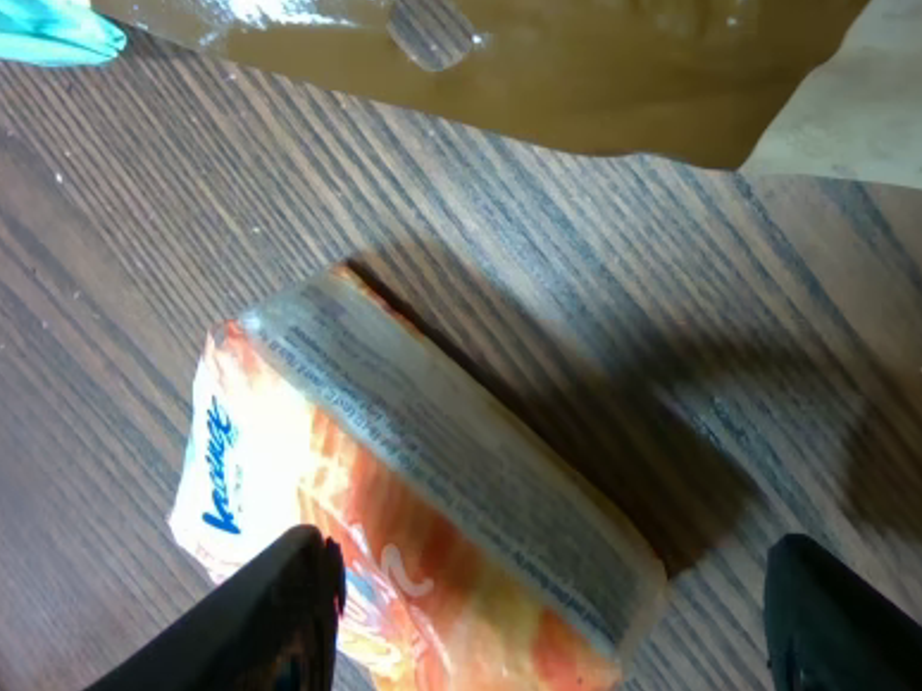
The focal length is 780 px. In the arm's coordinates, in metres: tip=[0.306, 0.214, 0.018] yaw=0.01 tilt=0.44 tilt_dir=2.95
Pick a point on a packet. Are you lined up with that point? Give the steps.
Packet: pixel (356, 442)
Going straight down, the gripper lands at: (638, 470)
Error right in the image ≈ -0.032 m
Error up in the image ≈ 0.010 m
Image right, in the arm's axes = (cos(yaw), sin(yaw)) = (cos(0.01), sin(0.01)) = (1.000, 0.010)
Image up, in the arm's axes = (-sin(yaw), cos(yaw)) = (-0.010, 1.000)
Move = error right × image right + error up × image up = -0.032 × (1.000, 0.010) + 0.010 × (-0.010, 1.000) = (-0.032, 0.010) m
New position = tip + move = (0.306, 0.214) + (-0.032, 0.010) = (0.274, 0.224) m
Length of the move = √((-0.032)² + 0.010²) = 0.034 m
Lined up (within 0.02 m)? 0.034 ≥ 0.02, so no
